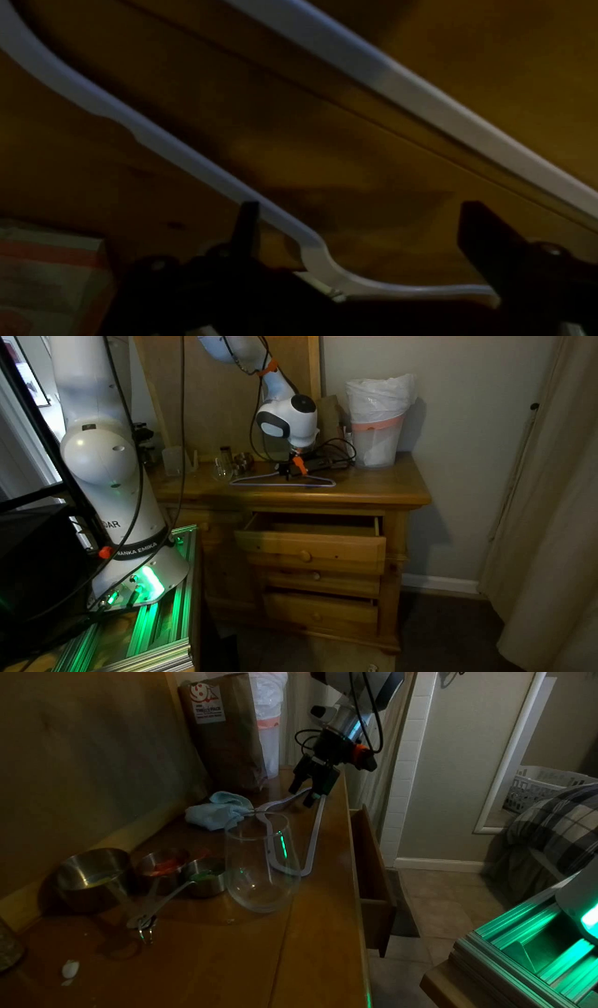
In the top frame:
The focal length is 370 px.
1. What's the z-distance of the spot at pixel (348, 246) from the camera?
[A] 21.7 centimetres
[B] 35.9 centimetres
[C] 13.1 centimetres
[A] 21.7 centimetres
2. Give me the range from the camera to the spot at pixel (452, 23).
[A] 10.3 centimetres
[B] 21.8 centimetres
[A] 10.3 centimetres
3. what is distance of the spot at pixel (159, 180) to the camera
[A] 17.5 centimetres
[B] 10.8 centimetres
[A] 17.5 centimetres
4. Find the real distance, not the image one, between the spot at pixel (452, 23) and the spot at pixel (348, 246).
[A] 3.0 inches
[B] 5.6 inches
[B] 5.6 inches
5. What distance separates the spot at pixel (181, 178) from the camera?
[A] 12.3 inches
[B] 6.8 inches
[B] 6.8 inches
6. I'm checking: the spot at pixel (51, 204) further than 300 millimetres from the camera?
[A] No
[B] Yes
[A] No
